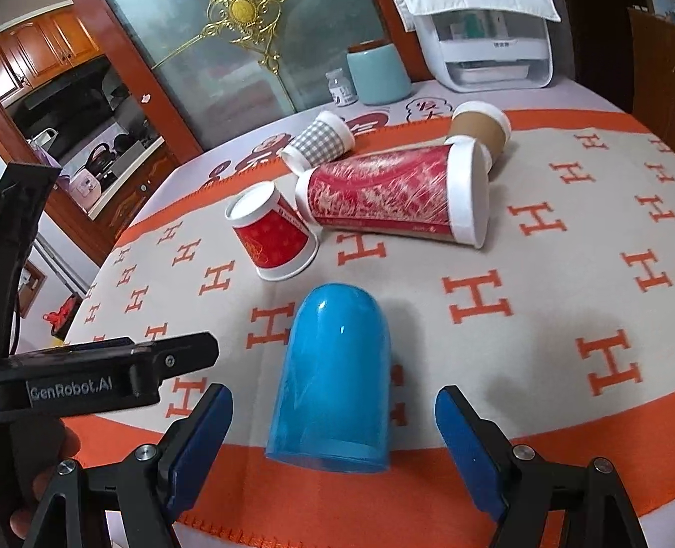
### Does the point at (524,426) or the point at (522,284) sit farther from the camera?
The point at (522,284).

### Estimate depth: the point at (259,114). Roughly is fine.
76 cm.

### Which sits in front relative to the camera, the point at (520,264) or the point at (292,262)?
The point at (520,264).

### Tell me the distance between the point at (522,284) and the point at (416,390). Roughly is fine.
12 cm.

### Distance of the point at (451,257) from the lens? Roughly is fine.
25 cm.

